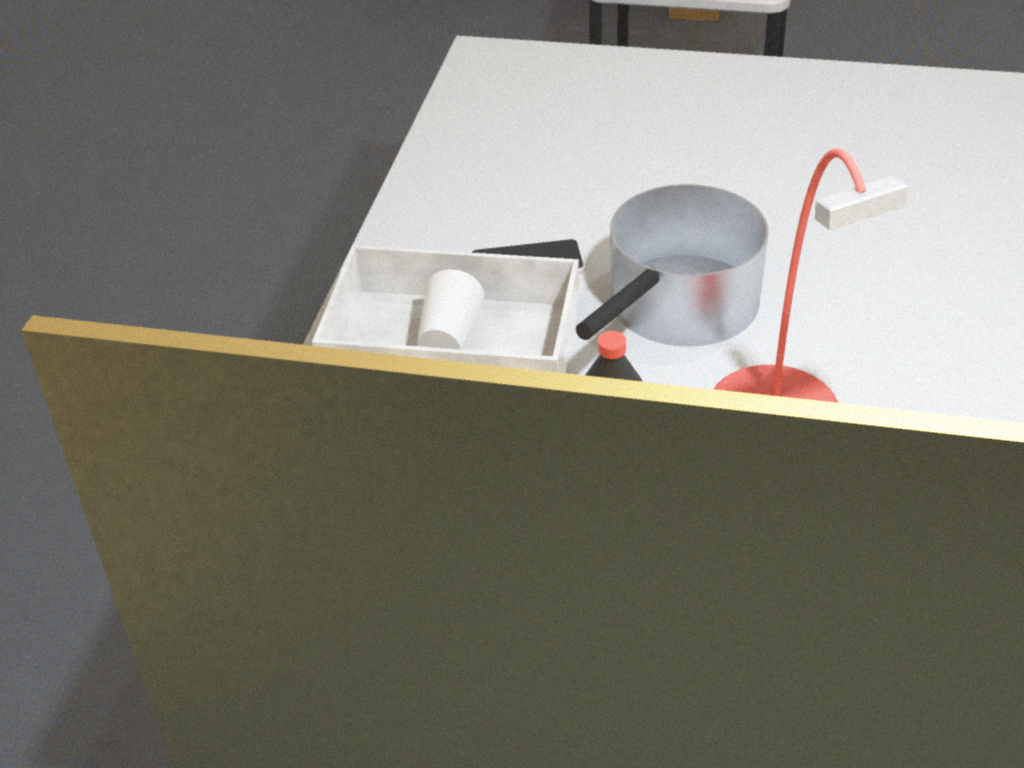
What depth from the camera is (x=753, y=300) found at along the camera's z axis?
1.818 metres

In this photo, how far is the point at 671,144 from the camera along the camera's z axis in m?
2.173

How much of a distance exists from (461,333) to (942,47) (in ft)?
7.938

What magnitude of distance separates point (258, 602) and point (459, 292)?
1.868ft

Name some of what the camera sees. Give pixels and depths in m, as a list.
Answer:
- pot (684, 246): 1.947 m

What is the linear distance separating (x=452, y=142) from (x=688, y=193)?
465mm

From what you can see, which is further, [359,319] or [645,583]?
[359,319]

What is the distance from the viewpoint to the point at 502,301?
1897 mm

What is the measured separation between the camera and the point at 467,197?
82.24 inches

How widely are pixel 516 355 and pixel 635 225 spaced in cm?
30.8

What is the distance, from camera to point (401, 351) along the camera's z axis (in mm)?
1723

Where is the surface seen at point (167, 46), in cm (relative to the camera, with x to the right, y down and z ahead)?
(-93.9, -92.0, 389.8)

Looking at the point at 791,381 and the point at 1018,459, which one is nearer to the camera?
the point at 1018,459

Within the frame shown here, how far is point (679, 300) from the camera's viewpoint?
176.7 cm

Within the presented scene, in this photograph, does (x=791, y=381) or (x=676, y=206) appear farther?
(x=676, y=206)

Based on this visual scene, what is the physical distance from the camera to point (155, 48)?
12.771 ft

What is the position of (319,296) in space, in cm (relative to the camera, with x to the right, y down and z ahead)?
(-40.8, -18.6, 303.5)

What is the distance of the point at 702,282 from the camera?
5.727ft
